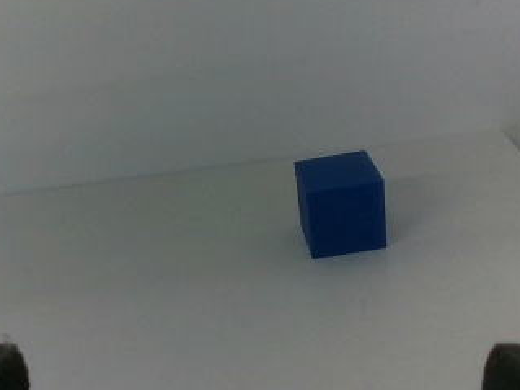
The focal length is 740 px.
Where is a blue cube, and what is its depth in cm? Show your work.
Position in the image: (339, 203)
Opposite edges: (335, 156), (350, 253)
Apparent span = √((350 − 335)² + (253 − 156)²) = 98 px
Real span ≈ 6.6 cm
Depth = focal length × real span ÷ apparent span = 740 × 6.6 ÷ 98 = 49.8 cm
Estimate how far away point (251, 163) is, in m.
0.654
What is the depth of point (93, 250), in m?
0.550
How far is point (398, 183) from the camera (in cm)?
58.4
